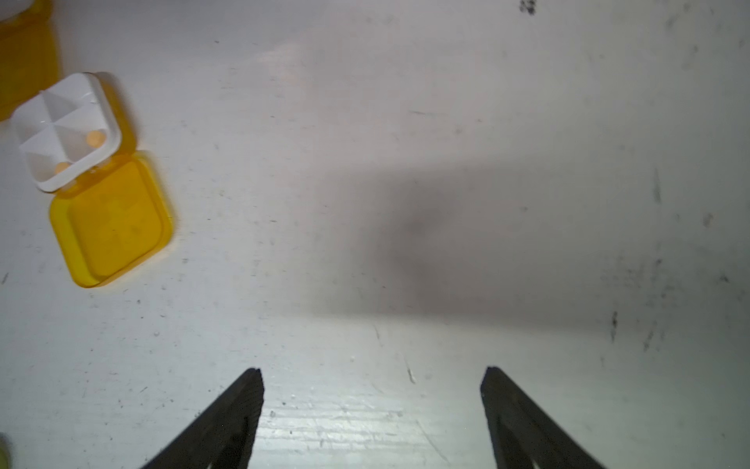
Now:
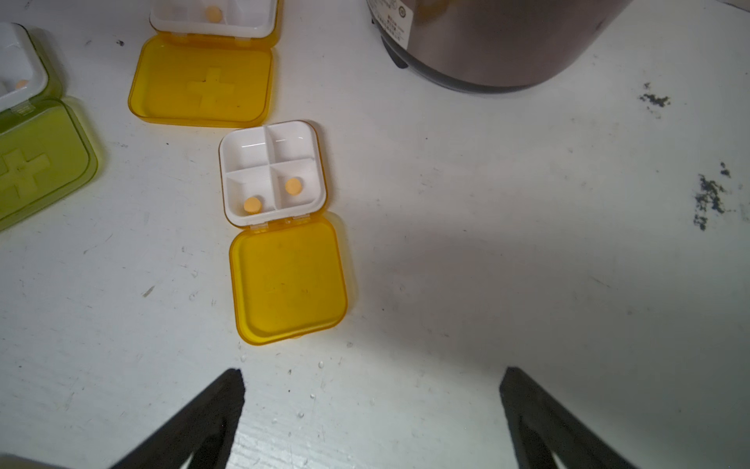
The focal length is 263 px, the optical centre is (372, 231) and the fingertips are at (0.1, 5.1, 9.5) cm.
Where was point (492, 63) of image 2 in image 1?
out of view
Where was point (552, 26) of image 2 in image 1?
out of view
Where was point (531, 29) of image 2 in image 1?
out of view
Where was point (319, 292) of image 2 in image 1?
[145, 225]
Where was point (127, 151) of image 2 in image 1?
out of view
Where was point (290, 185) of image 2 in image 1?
[91, 138]
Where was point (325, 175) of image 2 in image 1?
[121, 116]
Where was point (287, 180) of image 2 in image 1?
[87, 135]
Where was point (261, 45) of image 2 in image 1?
[32, 19]
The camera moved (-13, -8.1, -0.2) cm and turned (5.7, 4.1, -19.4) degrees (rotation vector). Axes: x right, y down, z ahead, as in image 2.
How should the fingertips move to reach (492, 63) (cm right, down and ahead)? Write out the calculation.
Same point in image 1: out of view, so can't triangulate
Estimated depth ≈ 16.7 cm
Right of the camera ≈ 7.6 cm
Down from the camera ≈ -9.9 cm
From the fingertips = (right, down, depth) - fingertips = (7.6, -9.9, 16.7) - (0.1, 5.1, 9.5) = (7.5, -15.0, 7.2) cm
Is that point where the fingertips would close? no
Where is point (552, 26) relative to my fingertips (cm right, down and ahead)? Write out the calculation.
Same point in image 1: out of view, so can't triangulate
Estimated depth ≈ 14.4 cm
Right of the camera ≈ 9.9 cm
Down from the camera ≈ -10.5 cm
From the fingertips = (right, down, depth) - fingertips = (9.9, -10.5, 14.4) - (0.1, 5.1, 9.5) = (9.8, -15.6, 4.9) cm
Is that point where the fingertips would close? no
